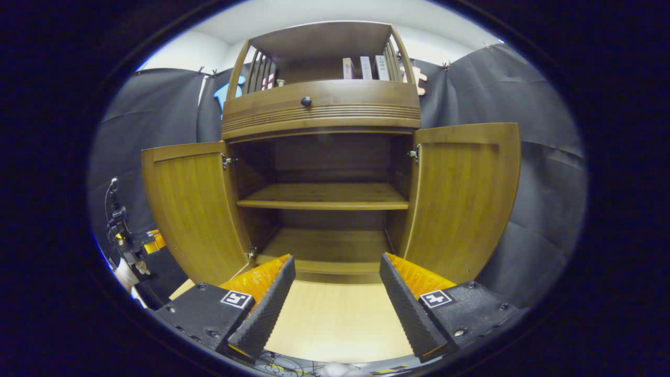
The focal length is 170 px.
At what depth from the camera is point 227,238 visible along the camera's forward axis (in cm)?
45.3

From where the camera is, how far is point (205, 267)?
0.337 meters

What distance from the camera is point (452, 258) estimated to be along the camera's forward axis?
0.239 meters

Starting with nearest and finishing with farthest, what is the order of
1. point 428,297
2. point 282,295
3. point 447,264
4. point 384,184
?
point 428,297, point 282,295, point 447,264, point 384,184

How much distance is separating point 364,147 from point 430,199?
1.559 feet

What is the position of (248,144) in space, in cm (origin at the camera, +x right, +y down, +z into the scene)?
(-33.5, -21.1, 55.2)

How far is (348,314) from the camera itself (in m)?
0.405

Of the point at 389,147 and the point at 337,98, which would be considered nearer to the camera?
the point at 337,98

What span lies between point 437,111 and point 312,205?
1.063m

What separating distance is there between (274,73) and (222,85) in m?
0.559

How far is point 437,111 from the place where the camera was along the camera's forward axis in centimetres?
84.2

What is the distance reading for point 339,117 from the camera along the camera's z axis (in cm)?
37.6

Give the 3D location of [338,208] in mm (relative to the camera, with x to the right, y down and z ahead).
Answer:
(6, 49, 467)

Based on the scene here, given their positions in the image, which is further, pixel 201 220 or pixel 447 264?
pixel 201 220

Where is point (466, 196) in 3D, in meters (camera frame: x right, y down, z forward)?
(0.217, 0.007, 0.217)

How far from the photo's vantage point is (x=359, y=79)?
0.342 metres

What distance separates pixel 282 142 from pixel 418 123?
2.026ft

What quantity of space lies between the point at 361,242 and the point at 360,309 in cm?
34.5

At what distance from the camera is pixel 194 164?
32.6cm

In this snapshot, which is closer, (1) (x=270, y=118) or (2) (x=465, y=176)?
(2) (x=465, y=176)

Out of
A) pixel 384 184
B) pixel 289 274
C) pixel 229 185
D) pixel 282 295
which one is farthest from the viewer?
pixel 384 184

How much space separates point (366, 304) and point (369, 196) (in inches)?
16.91

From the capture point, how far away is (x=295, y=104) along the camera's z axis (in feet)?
1.235
